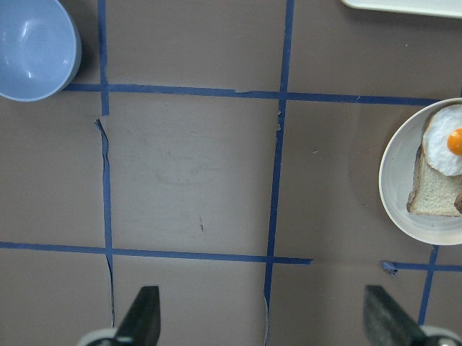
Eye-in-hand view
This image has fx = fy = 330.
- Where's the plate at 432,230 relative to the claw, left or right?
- right
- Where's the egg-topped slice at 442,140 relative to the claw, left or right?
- right
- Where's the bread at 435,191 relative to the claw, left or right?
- right
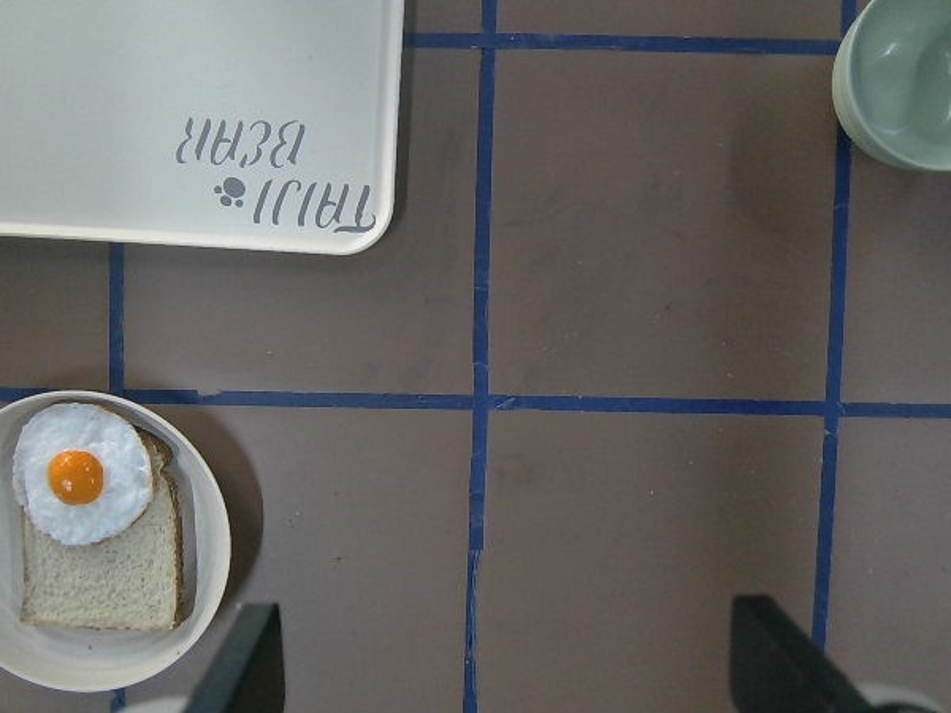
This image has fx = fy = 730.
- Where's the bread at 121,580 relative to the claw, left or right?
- left
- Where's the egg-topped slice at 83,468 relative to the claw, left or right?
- left
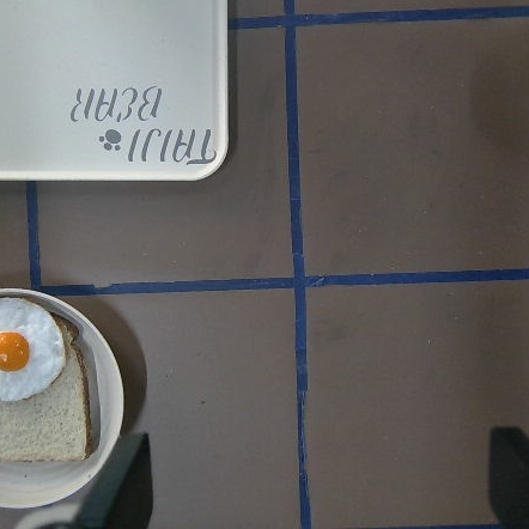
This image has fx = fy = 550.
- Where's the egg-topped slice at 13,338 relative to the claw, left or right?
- left
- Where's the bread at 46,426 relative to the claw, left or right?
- left
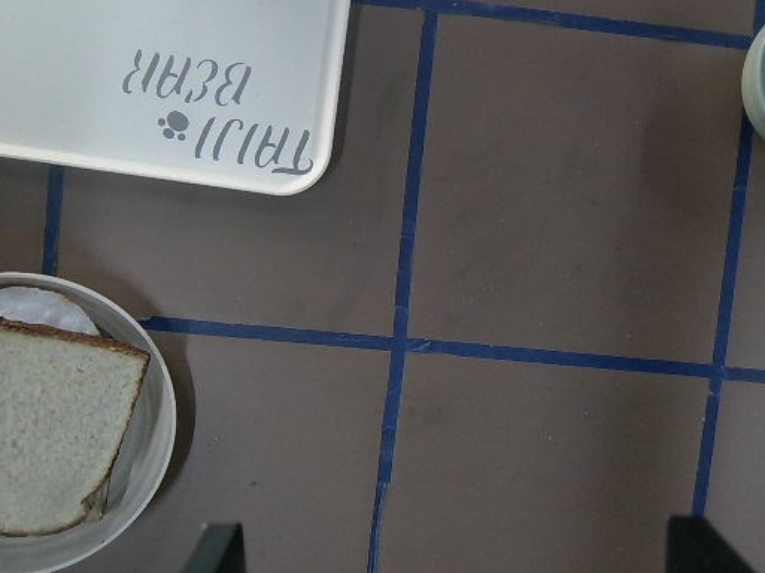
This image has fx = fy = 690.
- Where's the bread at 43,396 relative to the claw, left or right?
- left
